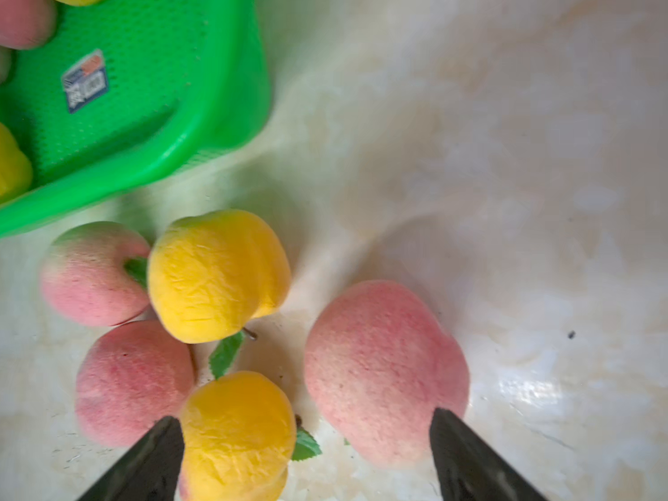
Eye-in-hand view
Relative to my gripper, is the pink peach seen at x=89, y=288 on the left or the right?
left

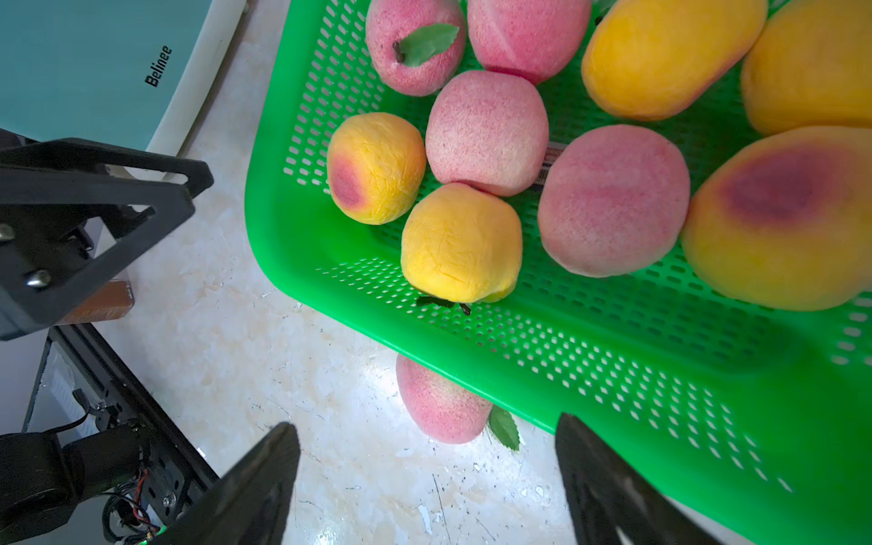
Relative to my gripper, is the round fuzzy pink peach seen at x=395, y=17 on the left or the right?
left

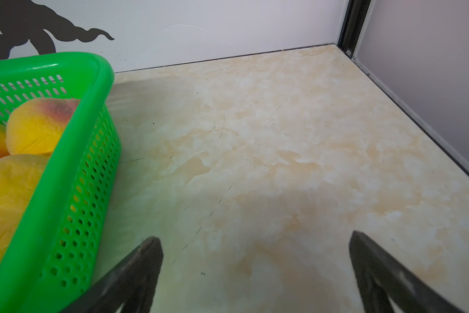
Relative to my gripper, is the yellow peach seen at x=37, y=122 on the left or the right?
left

